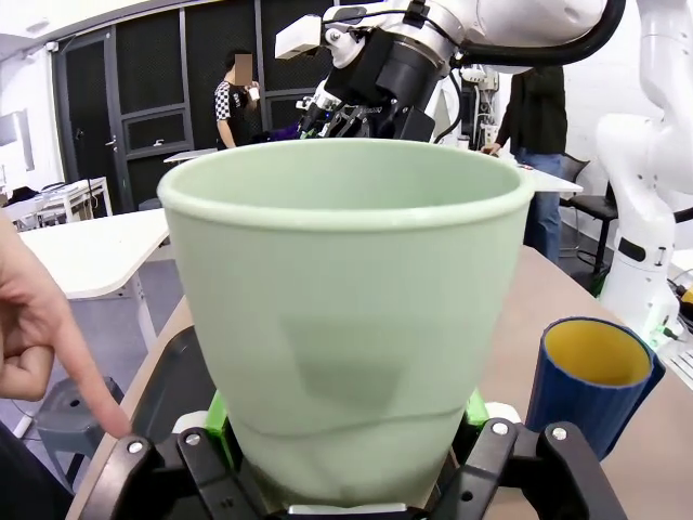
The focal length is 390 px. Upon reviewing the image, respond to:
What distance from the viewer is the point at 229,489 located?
0.077 meters

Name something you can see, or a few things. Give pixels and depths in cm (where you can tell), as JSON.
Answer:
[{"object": "mug", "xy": [590, 379]}, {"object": "tumbler", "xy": [347, 326], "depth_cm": 6.3}]

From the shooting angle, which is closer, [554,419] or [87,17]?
[554,419]

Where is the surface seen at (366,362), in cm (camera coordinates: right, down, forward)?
(0.4, 1.7, 6.7)

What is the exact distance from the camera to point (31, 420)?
1.300 m

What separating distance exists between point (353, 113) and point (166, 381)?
1.084 feet

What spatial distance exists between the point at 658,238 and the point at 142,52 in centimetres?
486.9

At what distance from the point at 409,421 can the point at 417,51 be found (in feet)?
1.031

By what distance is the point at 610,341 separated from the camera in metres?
0.226

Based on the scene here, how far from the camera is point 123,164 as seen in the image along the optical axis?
160.41 inches

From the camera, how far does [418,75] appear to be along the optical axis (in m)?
0.305

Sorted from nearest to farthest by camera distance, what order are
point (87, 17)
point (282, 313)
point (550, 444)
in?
point (282, 313), point (550, 444), point (87, 17)

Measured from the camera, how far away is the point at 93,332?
7.040 ft

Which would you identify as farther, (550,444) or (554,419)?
(554,419)

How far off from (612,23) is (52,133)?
5.333 m

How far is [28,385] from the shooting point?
5.87 inches

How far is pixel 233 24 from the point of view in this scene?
3721 millimetres

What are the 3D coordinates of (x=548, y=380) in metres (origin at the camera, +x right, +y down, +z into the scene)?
(0.118, 0.066, 0.201)
